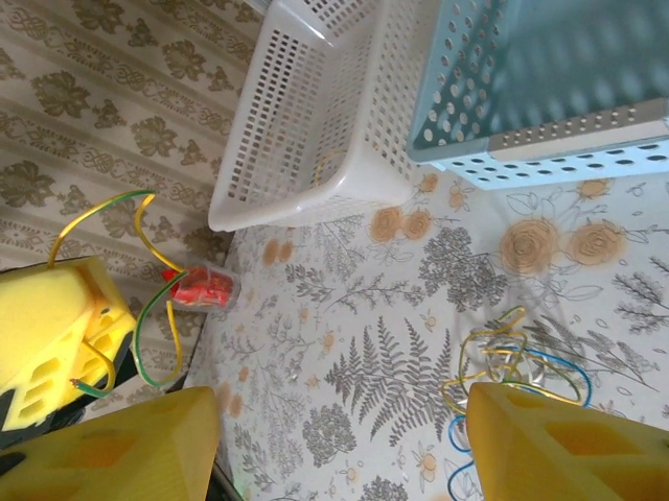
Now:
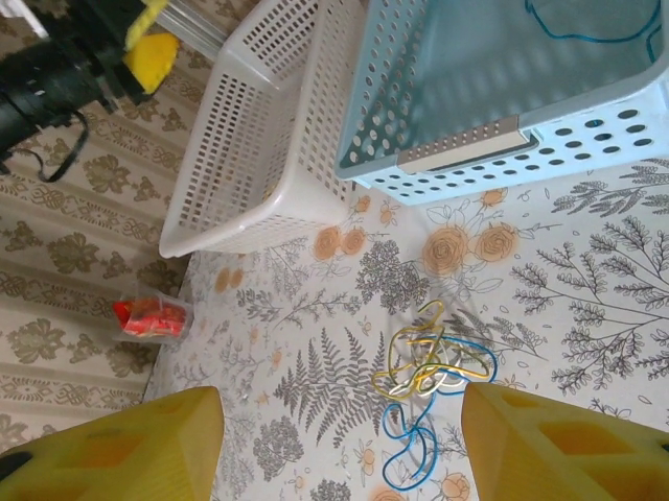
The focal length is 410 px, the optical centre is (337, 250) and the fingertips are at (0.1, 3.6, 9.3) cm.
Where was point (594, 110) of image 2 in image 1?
out of view
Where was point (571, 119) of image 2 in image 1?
out of view
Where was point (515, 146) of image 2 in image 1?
[650, 137]
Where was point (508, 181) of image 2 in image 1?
[618, 171]
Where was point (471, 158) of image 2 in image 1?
[586, 147]
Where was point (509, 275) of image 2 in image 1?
[611, 283]
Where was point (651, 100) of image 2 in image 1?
out of view
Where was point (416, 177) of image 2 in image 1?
[503, 163]
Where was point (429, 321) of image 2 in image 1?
[505, 325]
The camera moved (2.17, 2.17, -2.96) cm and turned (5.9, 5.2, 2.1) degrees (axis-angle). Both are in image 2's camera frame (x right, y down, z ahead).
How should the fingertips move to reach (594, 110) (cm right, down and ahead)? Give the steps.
Same point in image 1: out of view, so can't triangulate
Depth by eye ≈ 18.4 cm
Right of the camera ≈ 11.7 cm
Down from the camera ≈ -6.4 cm
From the fingertips = (right, down, depth) − fingertips = (11.7, -6.4, 18.4) − (0.1, 3.6, 9.3) = (11.6, -10.0, 9.1) cm
Would closing now pinch that exact spot? no
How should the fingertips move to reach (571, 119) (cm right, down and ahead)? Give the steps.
Same point in image 1: out of view, so can't triangulate
Depth by eye ≈ 20.4 cm
Right of the camera ≈ 11.8 cm
Down from the camera ≈ -6.6 cm
From the fingertips = (right, down, depth) − fingertips = (11.8, -6.6, 20.4) − (0.1, 3.6, 9.3) = (11.7, -10.2, 11.1) cm
Would closing now pinch that exact spot? no
